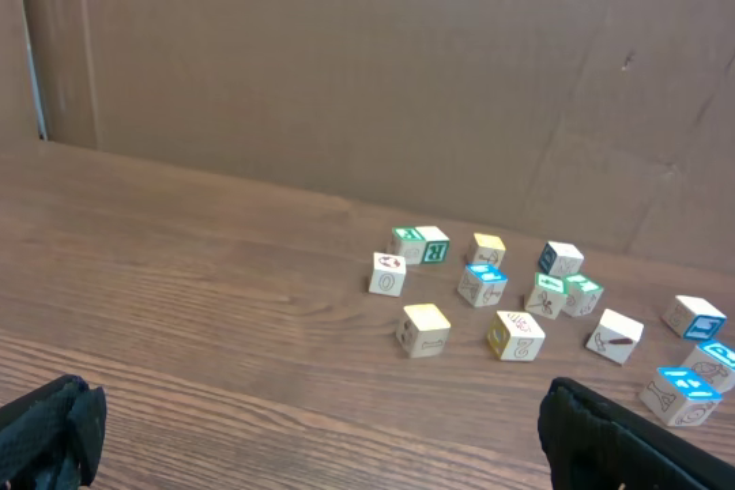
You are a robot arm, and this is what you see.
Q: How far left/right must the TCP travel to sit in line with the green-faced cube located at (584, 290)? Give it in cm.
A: That's 27.0 cm right.
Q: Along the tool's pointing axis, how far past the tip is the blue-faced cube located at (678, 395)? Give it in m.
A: Around 0.170 m forward.
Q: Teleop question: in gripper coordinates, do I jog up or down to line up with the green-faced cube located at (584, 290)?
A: It's down in the gripper's frame.
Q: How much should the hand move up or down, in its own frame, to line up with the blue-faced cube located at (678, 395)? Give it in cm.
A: Shift 16.7 cm down.
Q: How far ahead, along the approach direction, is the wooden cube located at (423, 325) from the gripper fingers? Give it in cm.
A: 21.4 cm forward.
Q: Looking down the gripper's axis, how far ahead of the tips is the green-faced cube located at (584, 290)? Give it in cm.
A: About 29.2 cm.
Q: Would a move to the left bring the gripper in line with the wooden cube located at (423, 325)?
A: No
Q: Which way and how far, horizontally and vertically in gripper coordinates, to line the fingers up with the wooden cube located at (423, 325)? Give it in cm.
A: You'd move 9.3 cm right and 13.7 cm down.
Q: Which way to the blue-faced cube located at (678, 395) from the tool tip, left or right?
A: Right.
